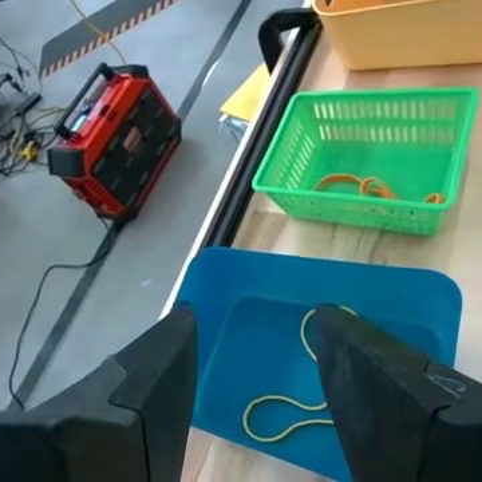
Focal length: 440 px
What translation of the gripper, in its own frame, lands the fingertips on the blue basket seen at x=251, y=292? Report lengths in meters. right: 0.016 meters, then down: 0.105 meters, then forward: 0.229 meters
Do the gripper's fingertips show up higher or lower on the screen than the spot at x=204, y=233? lower
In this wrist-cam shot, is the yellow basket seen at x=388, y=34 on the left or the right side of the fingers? right
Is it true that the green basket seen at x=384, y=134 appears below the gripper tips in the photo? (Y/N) N
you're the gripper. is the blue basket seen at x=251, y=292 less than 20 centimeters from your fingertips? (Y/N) N
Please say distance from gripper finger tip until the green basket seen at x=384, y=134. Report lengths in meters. 0.329 meters
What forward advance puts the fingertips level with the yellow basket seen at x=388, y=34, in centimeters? 34.6 centimeters
